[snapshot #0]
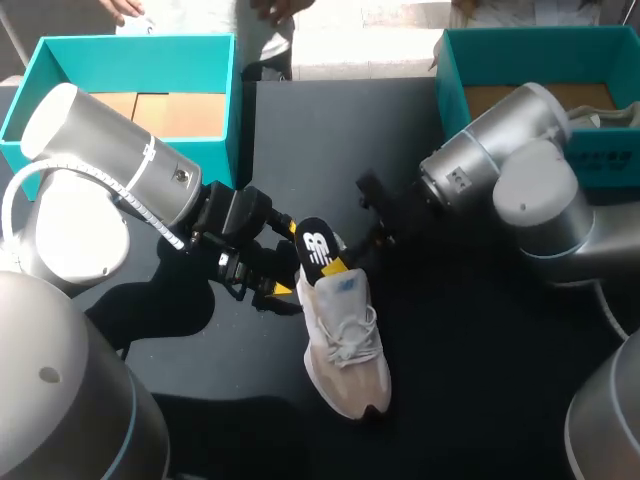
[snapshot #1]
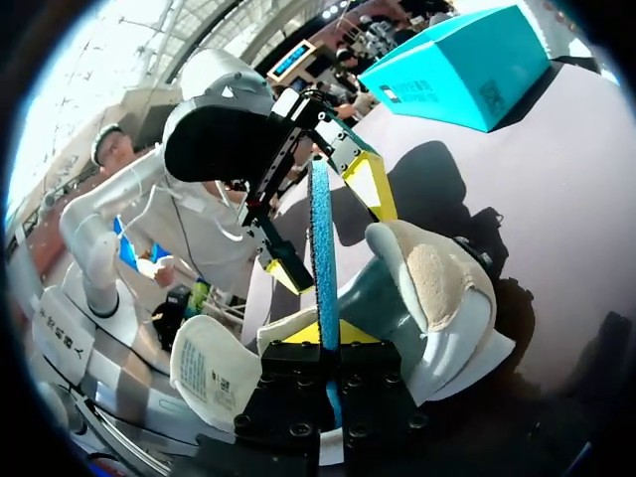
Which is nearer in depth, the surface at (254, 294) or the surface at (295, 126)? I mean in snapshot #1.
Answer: the surface at (295, 126)
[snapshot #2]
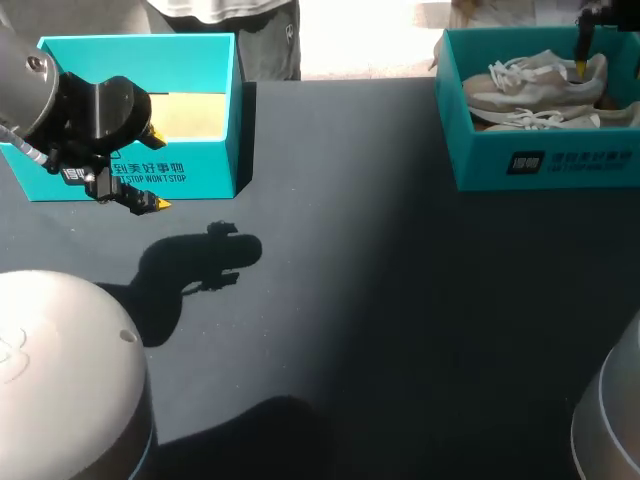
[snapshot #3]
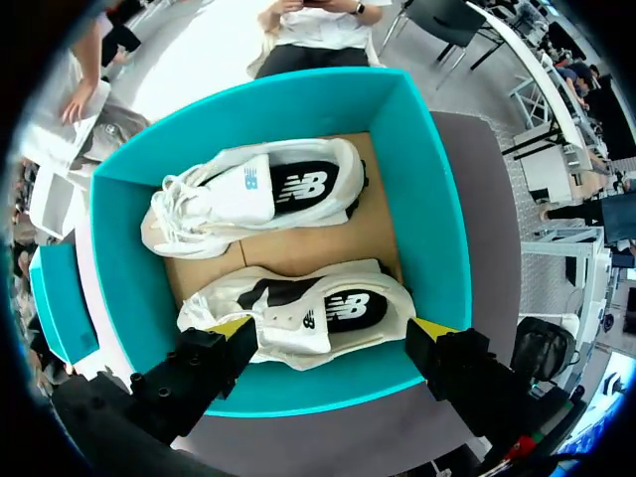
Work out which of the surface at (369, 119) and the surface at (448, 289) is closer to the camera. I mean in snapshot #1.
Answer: the surface at (448, 289)
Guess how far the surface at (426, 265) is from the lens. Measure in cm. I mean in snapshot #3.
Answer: 21.5 centimeters
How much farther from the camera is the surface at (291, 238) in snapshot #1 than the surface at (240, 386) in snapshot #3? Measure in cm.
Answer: 34.6 centimeters
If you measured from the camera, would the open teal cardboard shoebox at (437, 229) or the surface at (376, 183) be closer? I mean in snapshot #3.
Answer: the open teal cardboard shoebox at (437, 229)
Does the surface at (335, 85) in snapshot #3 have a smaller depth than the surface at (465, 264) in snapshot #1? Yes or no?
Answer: no
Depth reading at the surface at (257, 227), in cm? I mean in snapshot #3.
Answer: 17.7 centimeters
